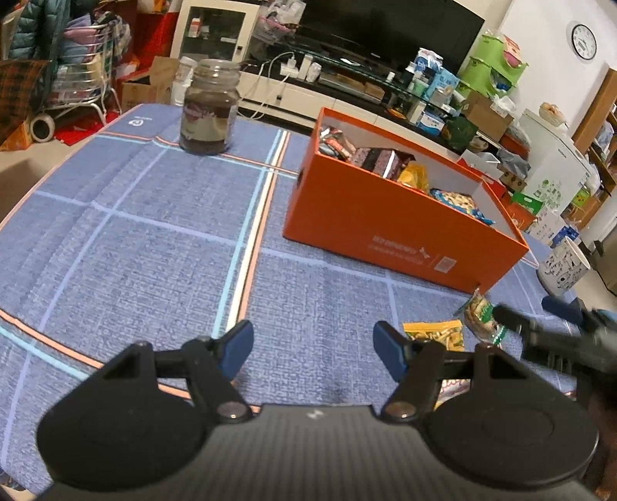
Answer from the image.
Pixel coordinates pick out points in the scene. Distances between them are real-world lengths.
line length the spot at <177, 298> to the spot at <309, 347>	11.5 cm
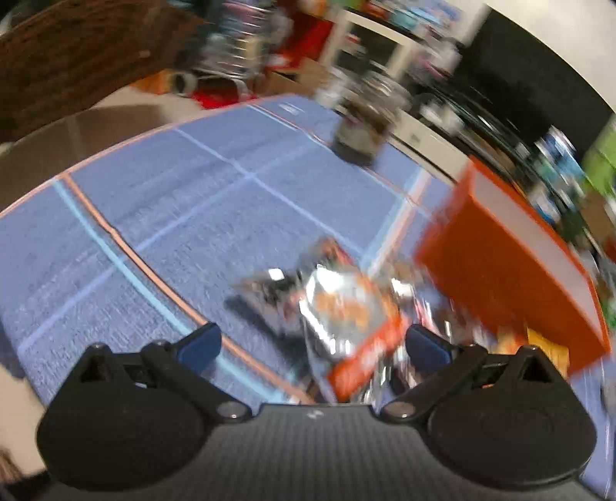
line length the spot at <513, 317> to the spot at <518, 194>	138.2 cm
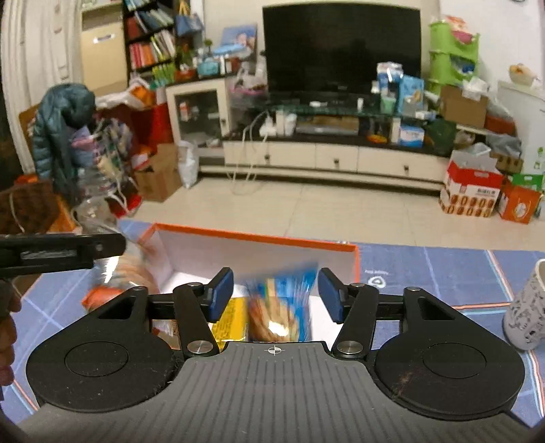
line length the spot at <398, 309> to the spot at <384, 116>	143.7 cm
